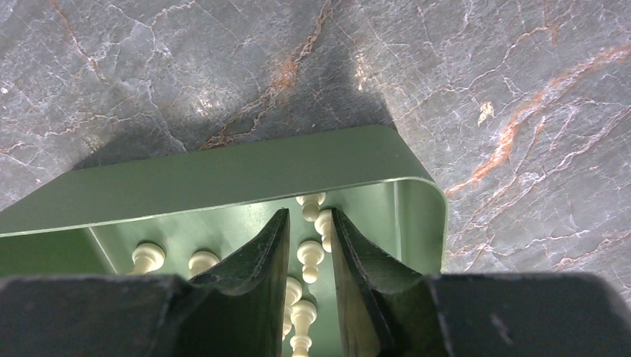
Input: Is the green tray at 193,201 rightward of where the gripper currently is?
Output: no
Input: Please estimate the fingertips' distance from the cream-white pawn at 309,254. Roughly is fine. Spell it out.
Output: forty millimetres
